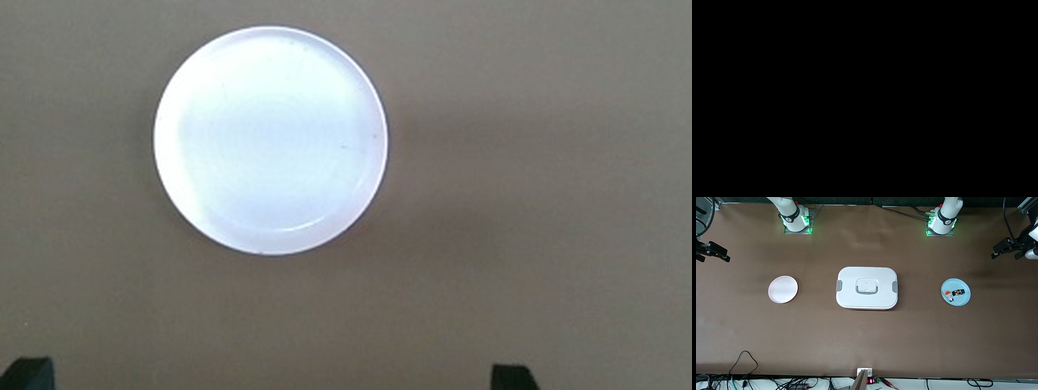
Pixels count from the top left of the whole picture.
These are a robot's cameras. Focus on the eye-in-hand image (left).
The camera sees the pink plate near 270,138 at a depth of 0.606m.
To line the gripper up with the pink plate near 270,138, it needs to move 0.032m left.
